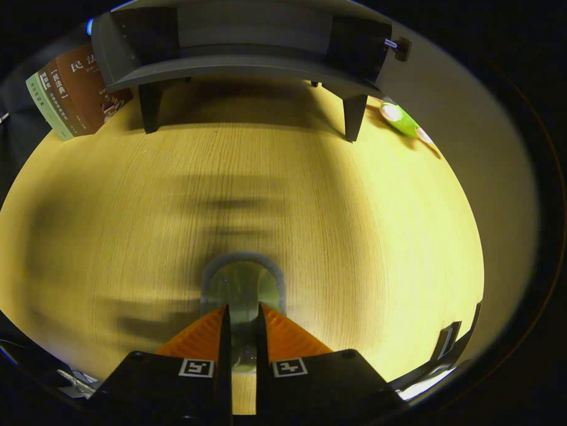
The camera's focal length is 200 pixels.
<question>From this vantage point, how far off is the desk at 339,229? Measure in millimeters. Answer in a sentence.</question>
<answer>Along the camera's viewing axis, the desk at 339,229 is 208 mm out.</answer>
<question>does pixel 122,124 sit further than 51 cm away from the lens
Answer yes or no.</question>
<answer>no</answer>
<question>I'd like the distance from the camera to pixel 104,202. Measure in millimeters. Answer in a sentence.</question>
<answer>The distance from the camera to pixel 104,202 is 171 mm.</answer>
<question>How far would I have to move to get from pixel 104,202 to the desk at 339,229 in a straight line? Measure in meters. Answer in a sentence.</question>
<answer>In the real scene, pixel 104,202 and the desk at 339,229 are separated by 0.273 m, point to point.</answer>
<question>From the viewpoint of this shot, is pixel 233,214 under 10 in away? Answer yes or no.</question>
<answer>yes</answer>
